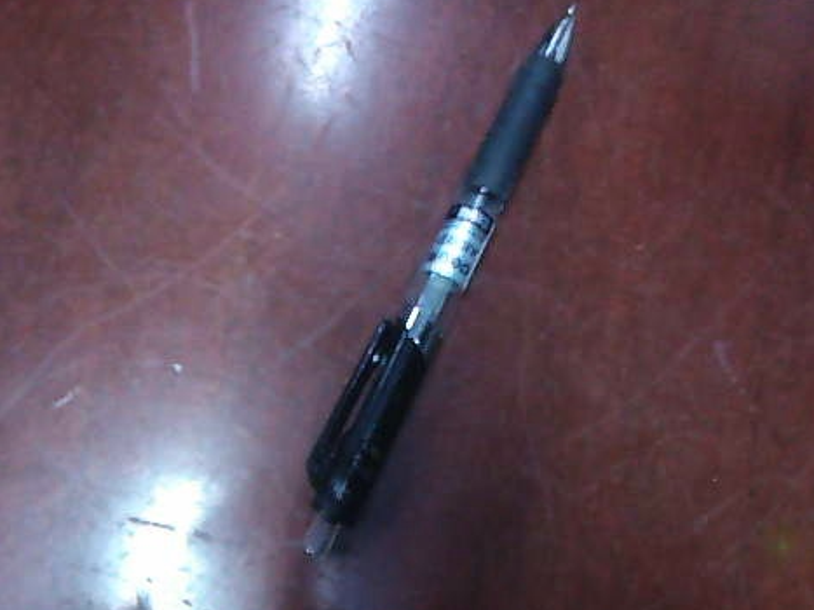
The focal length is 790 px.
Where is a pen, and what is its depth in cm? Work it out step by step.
Pixel: (356, 440)
Opposite edges: (305, 545), (553, 26)
Apparent size = √((553 − 305)² + (545 − 26)²) = 575 px
Actual size ≈ 14.3 cm
Distance = focal length × actual size ÷ apparent size = 790 × 14.3 ÷ 575 = 19.6 cm
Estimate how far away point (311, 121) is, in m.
0.196
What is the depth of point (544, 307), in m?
0.191
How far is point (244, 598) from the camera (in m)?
0.179
